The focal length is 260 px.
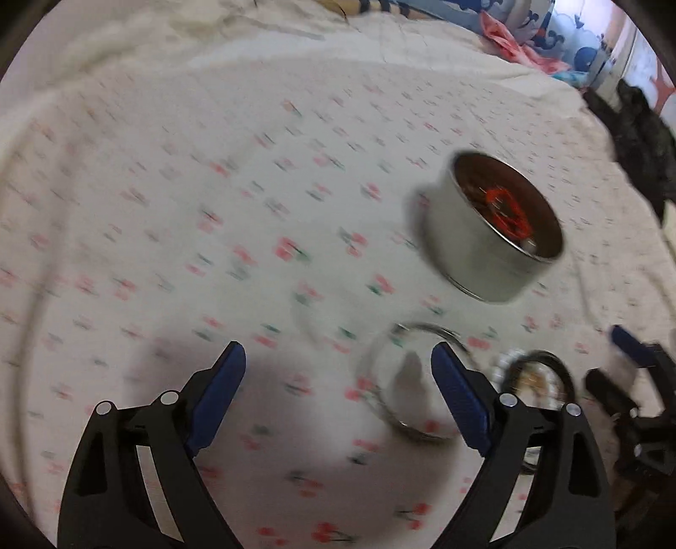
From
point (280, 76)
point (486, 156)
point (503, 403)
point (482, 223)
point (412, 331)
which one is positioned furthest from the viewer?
point (280, 76)

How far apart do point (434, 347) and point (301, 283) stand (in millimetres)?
74

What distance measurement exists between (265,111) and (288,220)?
13.5cm

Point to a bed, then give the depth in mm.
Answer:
[169, 189], 154 mm

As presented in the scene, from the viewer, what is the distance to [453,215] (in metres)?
0.12

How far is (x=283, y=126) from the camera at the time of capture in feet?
0.64

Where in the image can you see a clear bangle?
[405, 380]

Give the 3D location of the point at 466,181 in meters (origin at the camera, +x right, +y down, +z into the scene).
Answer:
(0.091, -0.065, 0.158)

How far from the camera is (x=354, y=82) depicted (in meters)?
0.27

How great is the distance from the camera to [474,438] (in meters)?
0.06

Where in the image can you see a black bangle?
[544, 371]

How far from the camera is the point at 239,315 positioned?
0.412 ft

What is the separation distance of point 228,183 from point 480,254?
0.534ft

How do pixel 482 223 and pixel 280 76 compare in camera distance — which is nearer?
pixel 482 223

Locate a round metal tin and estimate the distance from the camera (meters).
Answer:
[489,241], 0.111 meters

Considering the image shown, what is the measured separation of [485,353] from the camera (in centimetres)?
12.8

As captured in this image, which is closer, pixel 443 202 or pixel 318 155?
pixel 443 202

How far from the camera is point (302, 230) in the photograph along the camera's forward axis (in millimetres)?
149

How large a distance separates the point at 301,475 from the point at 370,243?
0.419 feet

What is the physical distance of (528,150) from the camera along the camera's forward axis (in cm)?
24.6

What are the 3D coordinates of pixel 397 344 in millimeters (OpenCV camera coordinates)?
(31, 35, 126)
